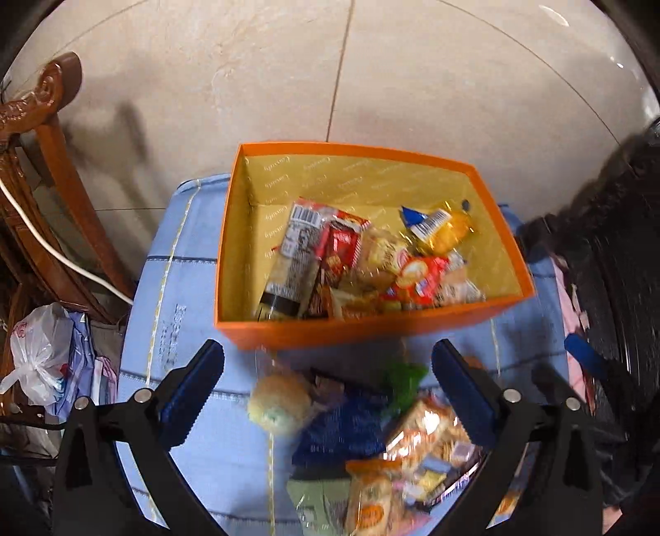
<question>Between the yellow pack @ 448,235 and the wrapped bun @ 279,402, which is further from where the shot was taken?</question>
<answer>yellow pack</answer>
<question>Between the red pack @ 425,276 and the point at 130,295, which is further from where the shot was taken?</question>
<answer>point at 130,295</answer>
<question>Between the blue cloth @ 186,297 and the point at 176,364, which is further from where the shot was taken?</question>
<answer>blue cloth @ 186,297</answer>
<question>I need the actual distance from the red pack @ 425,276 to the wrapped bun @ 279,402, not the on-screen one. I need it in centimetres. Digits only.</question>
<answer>20.2</answer>
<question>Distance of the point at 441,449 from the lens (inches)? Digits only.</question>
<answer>8.7</answer>
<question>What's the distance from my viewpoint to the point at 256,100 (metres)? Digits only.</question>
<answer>0.255</answer>
